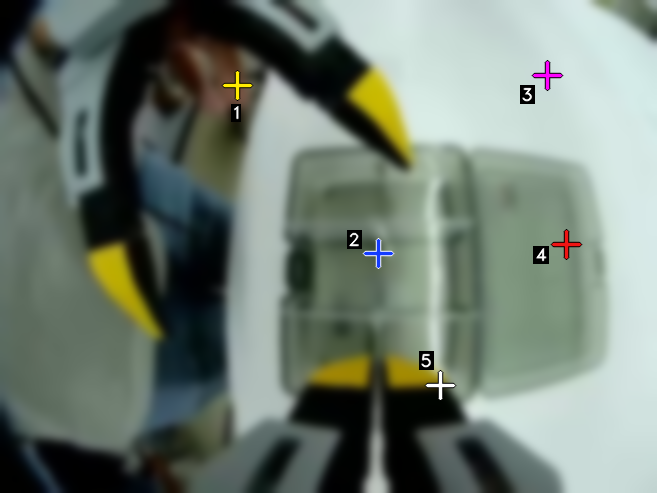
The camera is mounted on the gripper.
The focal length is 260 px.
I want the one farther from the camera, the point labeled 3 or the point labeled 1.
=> point labeled 3
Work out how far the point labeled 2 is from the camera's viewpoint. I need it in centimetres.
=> 19.3
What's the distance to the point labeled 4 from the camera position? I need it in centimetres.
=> 14.4
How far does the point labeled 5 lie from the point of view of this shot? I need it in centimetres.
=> 7.4
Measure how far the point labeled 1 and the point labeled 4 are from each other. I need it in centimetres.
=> 25.2
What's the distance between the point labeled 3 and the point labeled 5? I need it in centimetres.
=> 35.2
